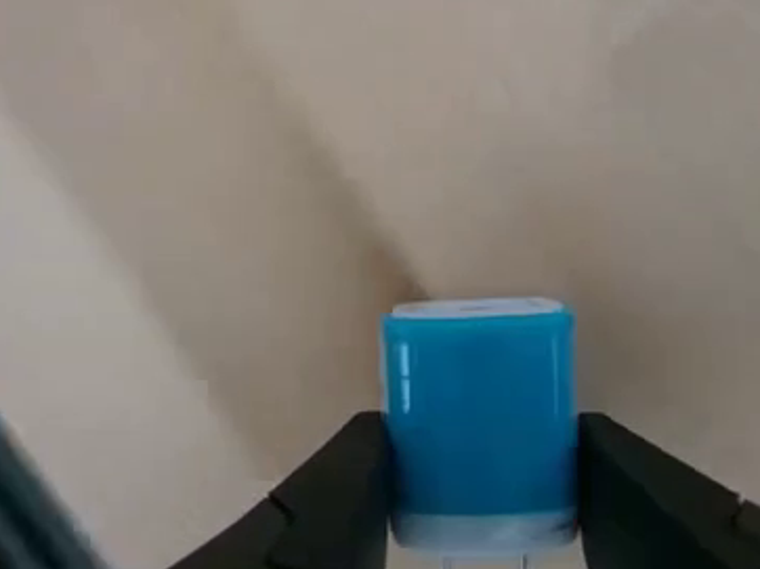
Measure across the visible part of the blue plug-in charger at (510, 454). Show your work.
Actual size ≈ 2.5 cm
Endpoints: (396, 458), (575, 452)
Size in pixels = sqrt((575 - 396)^2 + (458 - 452)^2) = 179 px
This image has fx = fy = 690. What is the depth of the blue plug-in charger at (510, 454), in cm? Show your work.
Distance = focal length * actual size / size in pixels = 690 * 2.5 / 179 = 9.6 cm
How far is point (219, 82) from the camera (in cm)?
12.1
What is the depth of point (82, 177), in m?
0.128
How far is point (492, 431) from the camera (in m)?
0.094
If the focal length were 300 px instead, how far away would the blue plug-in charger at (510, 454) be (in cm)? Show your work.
Distance = focal length * actual size / size in pixels = 300 * 2.5 / 179 = 4.2 cm
